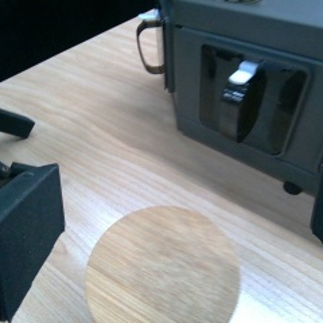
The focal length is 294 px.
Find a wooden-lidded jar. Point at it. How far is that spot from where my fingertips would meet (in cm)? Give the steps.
Where the fingertips would meet: pixel (184, 178), depth ≈ 11.2 cm
Wooden-lidded jar: pixel (162, 264), depth ≈ 11.3 cm
Forward = object depth - fingertip depth = 11.3 - 11.2 = 0.1 cm
Right of the fingertips ≈ -0.8 cm
Down from the fingertips ≈ 3.3 cm
Distance = √(forward² + right² + down²) = √(0.1² + (-0.8)² + 3.3²) = 3.4 cm
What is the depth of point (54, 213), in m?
0.09
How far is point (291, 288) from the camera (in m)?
0.17
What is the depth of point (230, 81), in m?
0.18
